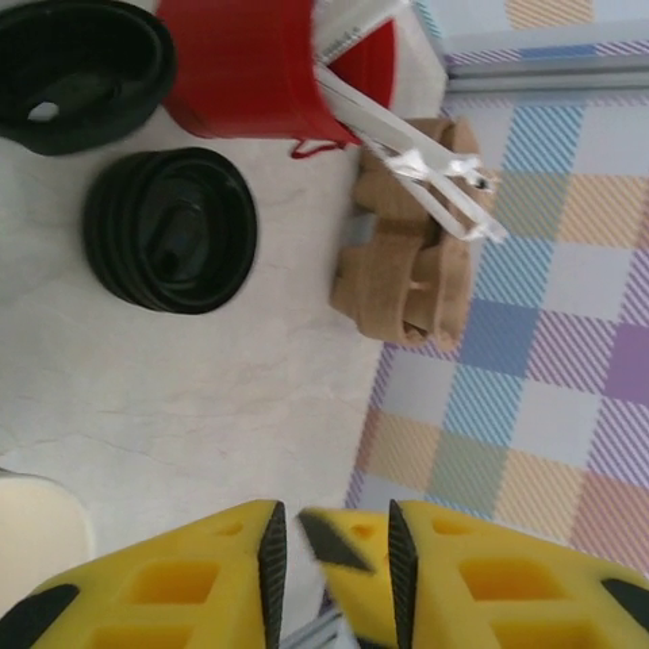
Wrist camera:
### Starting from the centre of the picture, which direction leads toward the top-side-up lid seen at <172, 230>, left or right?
left

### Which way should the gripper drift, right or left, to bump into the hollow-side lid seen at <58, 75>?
left

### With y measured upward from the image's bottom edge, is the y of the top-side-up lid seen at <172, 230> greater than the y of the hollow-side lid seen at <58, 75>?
no

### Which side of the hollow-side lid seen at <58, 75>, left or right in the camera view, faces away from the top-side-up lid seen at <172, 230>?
left

